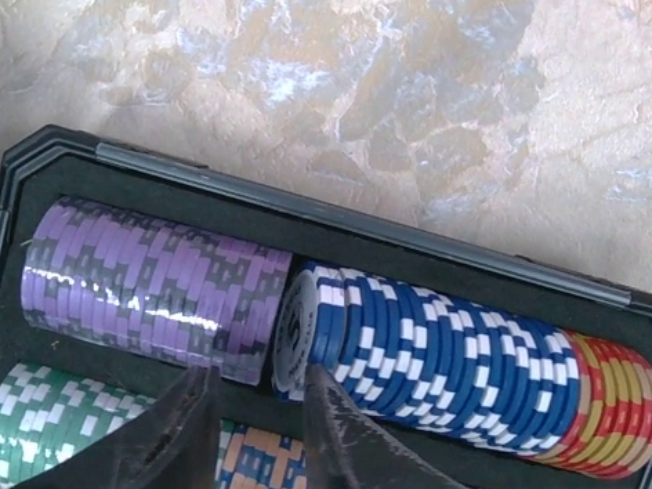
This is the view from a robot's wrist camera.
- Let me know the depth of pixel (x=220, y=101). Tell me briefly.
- Its depth is about 216 millimeters.
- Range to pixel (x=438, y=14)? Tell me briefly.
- 216 millimeters or so.
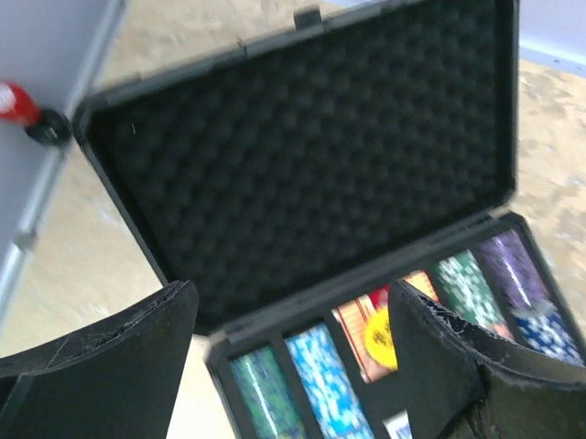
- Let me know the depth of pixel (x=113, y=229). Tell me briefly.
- Its depth is about 411 millimeters.
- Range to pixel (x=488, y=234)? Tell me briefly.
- 374 millimeters or so.
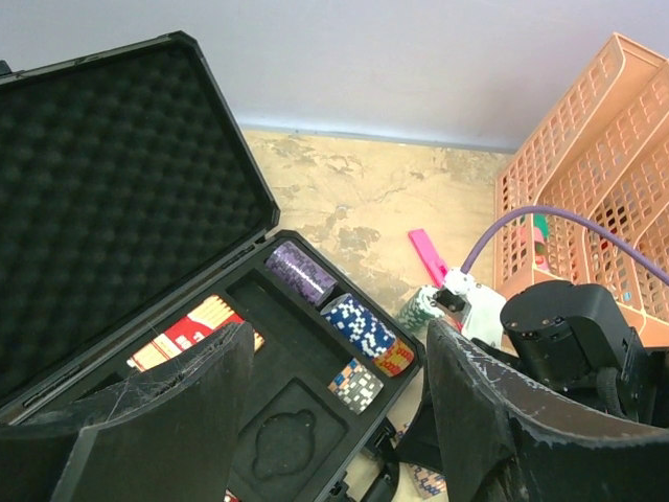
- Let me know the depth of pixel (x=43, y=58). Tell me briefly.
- Its depth is about 547 millimeters.
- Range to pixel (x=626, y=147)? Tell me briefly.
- 574 millimeters or so.
